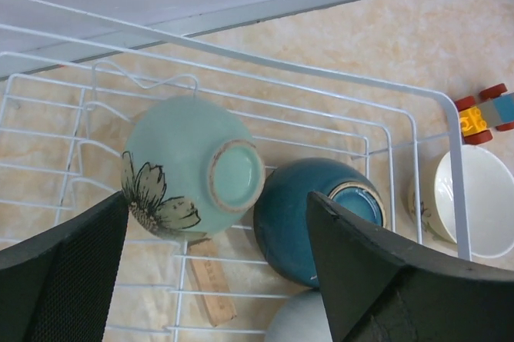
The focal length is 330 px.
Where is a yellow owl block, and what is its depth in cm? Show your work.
Pixel: (473, 123)
Opposite edges: (468, 109), (476, 133)
Apparent span = sqrt((476 - 468)^2 + (133 - 109)^2) = 25 px
Real span ≈ 3.2 cm
Distance = focal length * real span / apparent span = 330 * 3.2 / 25 = 42.2 cm
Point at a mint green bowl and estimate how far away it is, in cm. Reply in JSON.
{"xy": [194, 173], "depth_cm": 22.0}
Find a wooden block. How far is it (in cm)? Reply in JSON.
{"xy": [208, 269], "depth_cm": 30.6}
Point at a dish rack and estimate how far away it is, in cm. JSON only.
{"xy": [8, 155], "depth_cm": 29.6}
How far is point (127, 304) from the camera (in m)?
0.295
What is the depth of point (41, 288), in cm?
7.7
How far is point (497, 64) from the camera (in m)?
0.486
